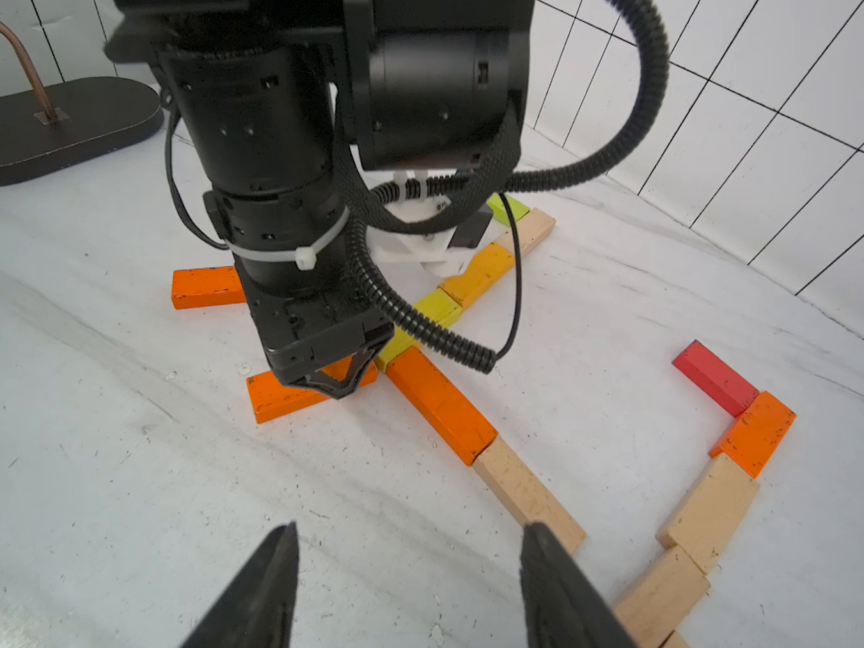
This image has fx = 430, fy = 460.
Depth-wise, along the approach, the plain wooden blocks lie in front of the fingers by 13.2 cm.
Lining my fingers up with the plain wooden blocks takes a sideways move of 7.7 cm to the right.
